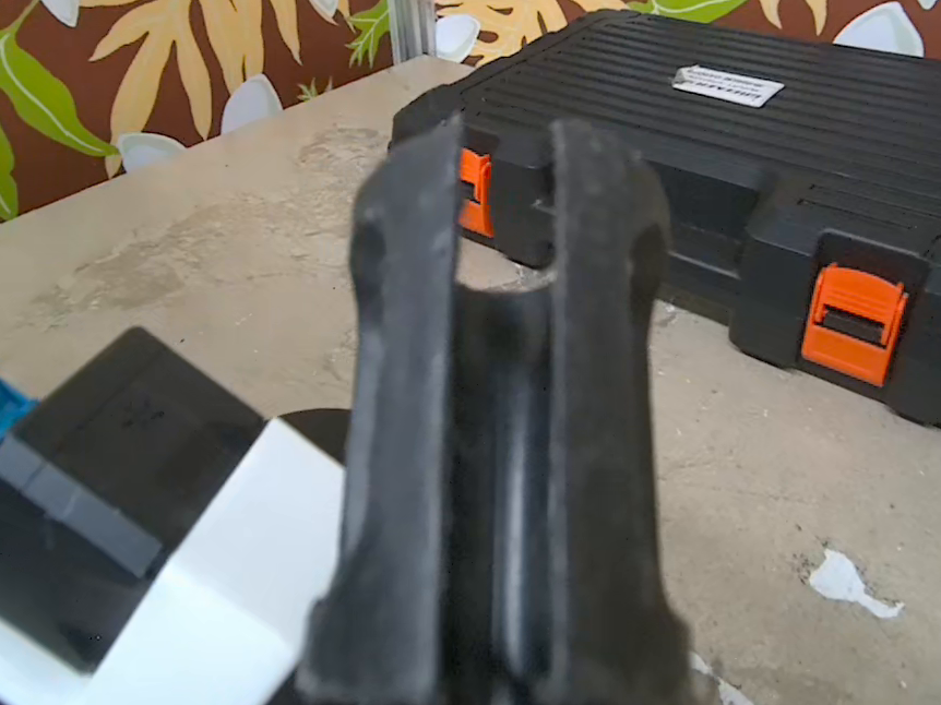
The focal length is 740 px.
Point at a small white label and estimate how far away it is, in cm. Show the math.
Position in the image: (709, 82)
Edges: (674, 76), (772, 95)
Apparent span = √((772 − 674)² + (95 − 76)²) = 100 px
Physical span ≈ 6.2 cm
Depth = focal length × physical span / apparent span = 740 × 6.2 / 100 = 45.9 cm
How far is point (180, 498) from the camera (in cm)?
9.6
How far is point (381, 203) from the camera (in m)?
0.071
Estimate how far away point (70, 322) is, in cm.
43.4
